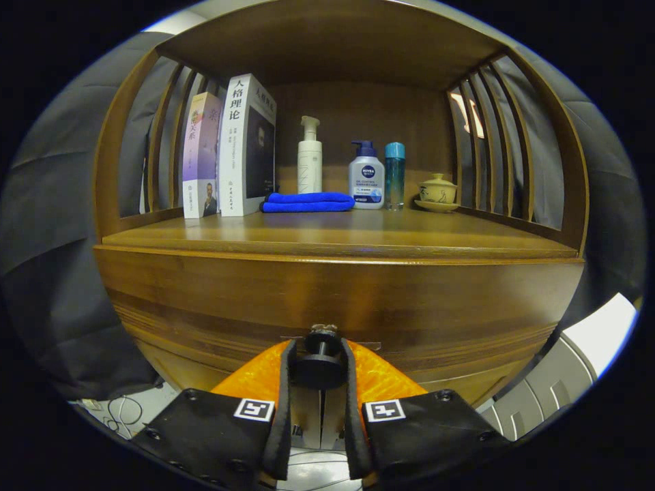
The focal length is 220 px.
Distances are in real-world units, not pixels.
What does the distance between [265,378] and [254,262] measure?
83 millimetres

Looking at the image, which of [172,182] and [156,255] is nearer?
[156,255]

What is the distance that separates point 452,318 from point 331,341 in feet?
0.301

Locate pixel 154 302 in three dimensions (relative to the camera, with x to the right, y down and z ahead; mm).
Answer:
(-167, 61, 162)

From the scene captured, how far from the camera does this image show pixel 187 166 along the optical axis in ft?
0.881

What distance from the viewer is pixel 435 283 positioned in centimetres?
13.1

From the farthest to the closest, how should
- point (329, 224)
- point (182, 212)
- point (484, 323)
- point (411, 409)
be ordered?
point (182, 212) → point (329, 224) → point (484, 323) → point (411, 409)

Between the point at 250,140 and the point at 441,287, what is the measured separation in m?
0.333

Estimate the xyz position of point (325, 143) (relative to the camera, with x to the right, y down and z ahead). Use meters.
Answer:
(-0.005, -0.260, 0.448)

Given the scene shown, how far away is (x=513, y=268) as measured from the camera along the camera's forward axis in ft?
0.415

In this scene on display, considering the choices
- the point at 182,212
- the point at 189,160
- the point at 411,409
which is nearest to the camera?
the point at 411,409

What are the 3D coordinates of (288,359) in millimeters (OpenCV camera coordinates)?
(-21, 70, 105)

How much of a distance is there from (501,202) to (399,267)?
1.001ft

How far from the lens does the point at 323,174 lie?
1.523ft

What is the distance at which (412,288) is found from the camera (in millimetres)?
134

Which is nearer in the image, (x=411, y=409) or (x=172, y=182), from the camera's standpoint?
(x=411, y=409)

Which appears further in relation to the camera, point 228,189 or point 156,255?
point 228,189

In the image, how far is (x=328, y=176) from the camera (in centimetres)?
46.5

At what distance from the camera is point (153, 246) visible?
0.514 feet

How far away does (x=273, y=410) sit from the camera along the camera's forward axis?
58 millimetres

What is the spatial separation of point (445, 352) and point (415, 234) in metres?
0.121

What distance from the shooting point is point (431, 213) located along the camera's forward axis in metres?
0.358

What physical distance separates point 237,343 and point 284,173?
0.413 m
